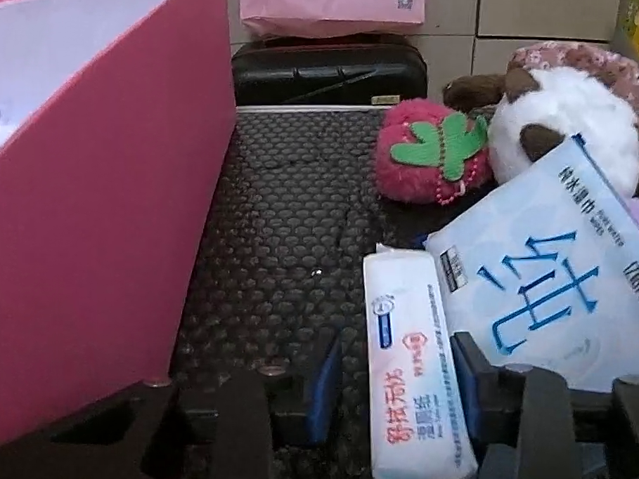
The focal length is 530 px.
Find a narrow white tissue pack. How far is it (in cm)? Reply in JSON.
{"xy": [420, 442], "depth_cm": 10.4}
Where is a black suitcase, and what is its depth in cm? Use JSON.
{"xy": [358, 68], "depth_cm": 83.6}
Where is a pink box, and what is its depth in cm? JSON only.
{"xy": [22, 157], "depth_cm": 7.9}
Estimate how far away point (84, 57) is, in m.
0.284
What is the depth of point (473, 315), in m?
0.173
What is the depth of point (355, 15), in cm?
83.1
